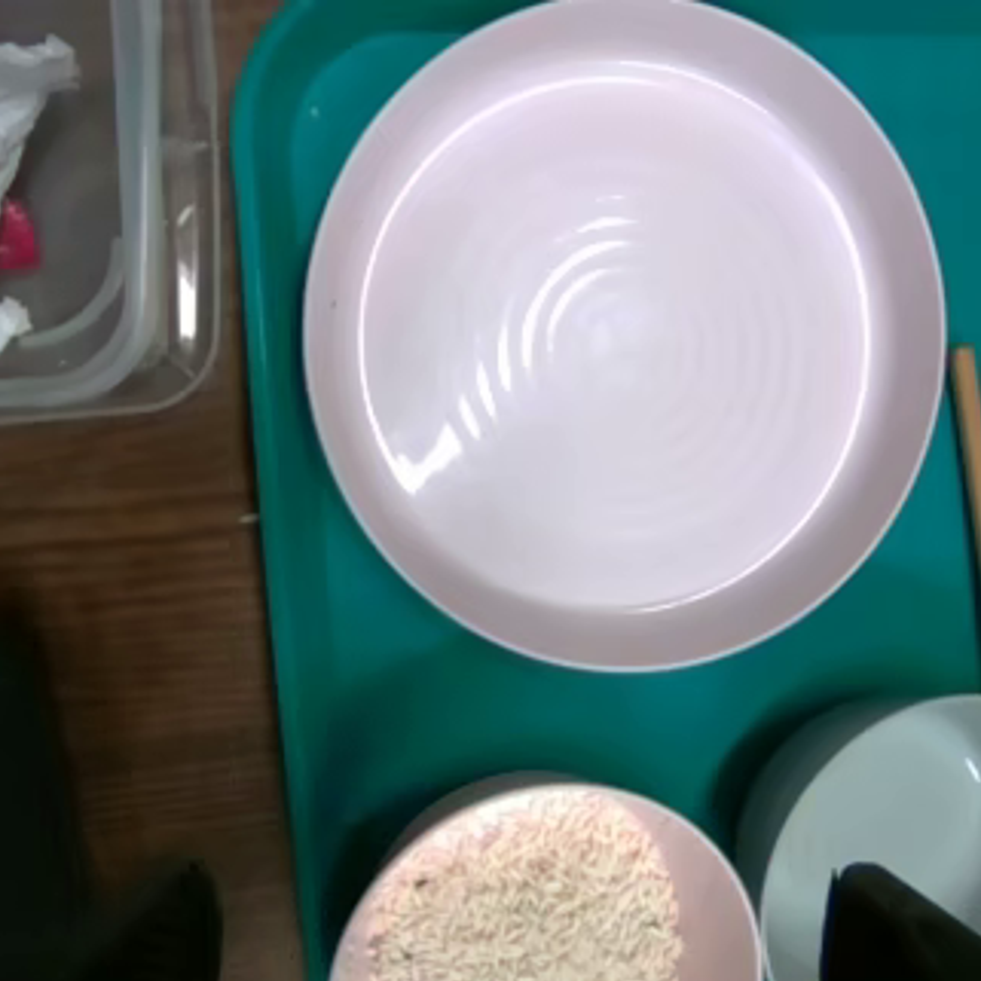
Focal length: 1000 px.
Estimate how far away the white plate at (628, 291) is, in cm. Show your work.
Physical size ≈ 18.5 cm
Opposite edges: (307, 334), (942, 334)
Apparent size = 942 − 307 = 635 px
Distance = focal length × physical size / apparent size = 1000 × 18.5 / 635 = 29.1 cm
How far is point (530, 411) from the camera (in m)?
0.290
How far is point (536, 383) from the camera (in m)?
0.289
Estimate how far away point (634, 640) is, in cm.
29.5
